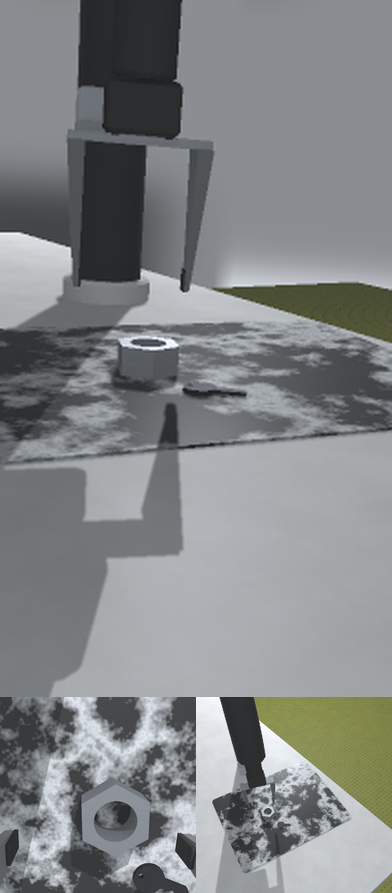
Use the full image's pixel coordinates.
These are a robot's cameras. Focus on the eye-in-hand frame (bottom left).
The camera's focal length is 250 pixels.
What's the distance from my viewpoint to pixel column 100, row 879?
0.180 metres.

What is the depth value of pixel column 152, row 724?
0.155 metres.

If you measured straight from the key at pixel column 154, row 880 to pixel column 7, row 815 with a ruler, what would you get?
0.109 metres.

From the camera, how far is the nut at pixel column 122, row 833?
0.159 metres.

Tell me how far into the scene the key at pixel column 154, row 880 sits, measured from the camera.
0.178 metres.

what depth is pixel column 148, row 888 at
0.179 metres.

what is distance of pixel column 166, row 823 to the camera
0.172 metres.

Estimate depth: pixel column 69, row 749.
0.155 metres.

